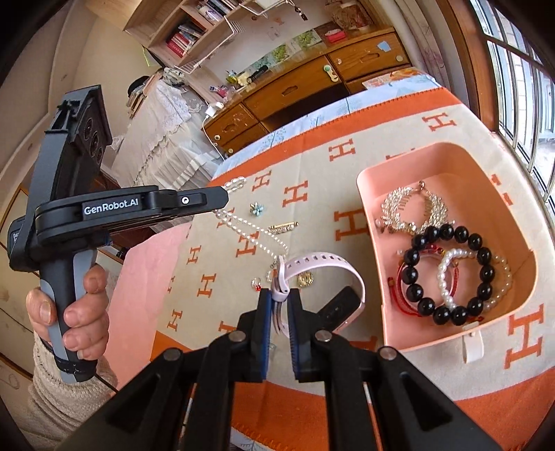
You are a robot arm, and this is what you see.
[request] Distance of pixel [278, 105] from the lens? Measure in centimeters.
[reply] about 91.7 cm
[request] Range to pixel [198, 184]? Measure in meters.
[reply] about 1.417 m
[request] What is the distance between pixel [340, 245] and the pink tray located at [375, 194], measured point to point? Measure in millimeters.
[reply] about 72 mm
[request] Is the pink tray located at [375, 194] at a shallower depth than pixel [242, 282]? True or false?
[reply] true
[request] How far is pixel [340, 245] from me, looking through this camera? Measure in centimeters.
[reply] about 23.3 cm
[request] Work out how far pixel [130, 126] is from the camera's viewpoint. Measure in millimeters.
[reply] about 1298 mm
